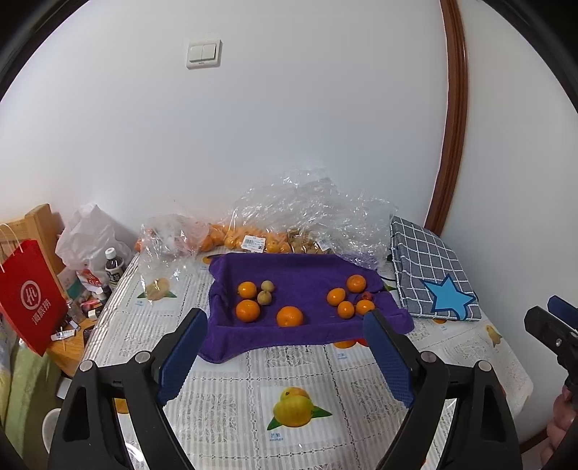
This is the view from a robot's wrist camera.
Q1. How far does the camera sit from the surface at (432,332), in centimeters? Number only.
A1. 36.2

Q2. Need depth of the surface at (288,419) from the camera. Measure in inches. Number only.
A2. 9.0

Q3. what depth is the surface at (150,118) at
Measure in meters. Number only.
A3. 0.443

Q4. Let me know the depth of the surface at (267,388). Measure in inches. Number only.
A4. 10.6

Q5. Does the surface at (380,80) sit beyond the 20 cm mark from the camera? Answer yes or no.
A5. yes

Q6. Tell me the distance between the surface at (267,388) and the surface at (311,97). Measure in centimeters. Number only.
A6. 64.3

